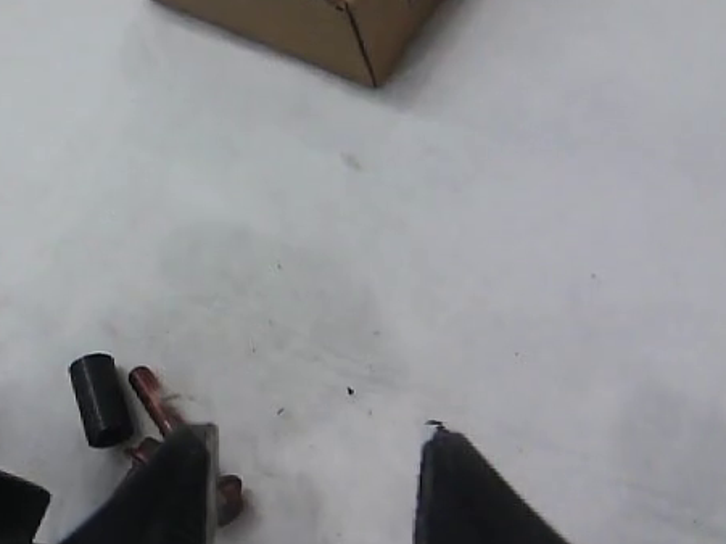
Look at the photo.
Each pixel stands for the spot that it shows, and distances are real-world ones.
Q1. I want to know how far the spot at pixel (647, 192) is from the spot at pixel (433, 367).
A1. About 0.102 m

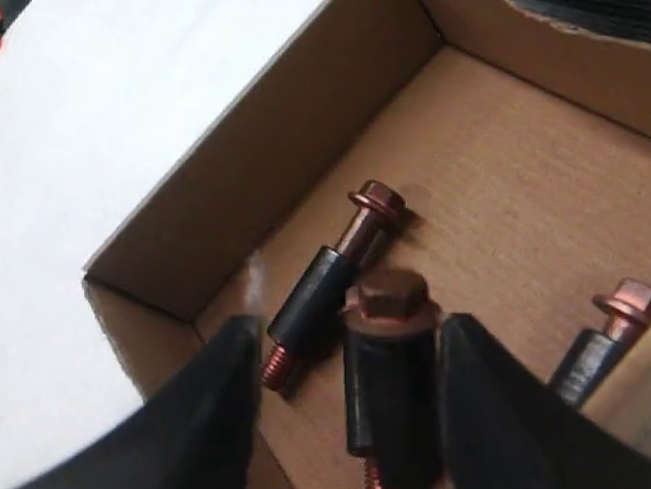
Q2. I want to know how far the spot at pixel (564, 173) is from the spot at pixel (187, 381).
A2. About 0.138 m

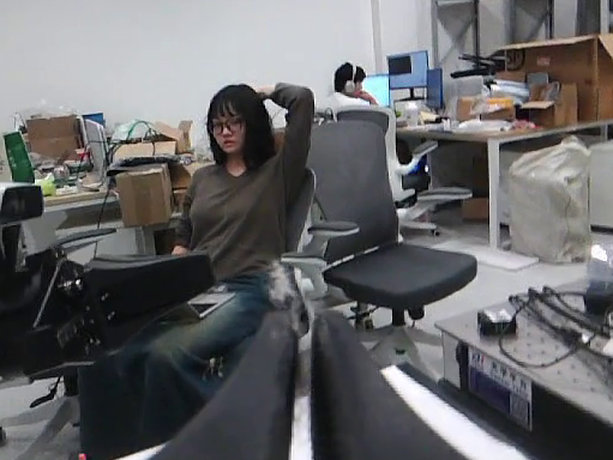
Q3. I want to know how far the spot at pixel (509, 235) is from the spot at pixel (314, 221).
A3. About 2.042 m

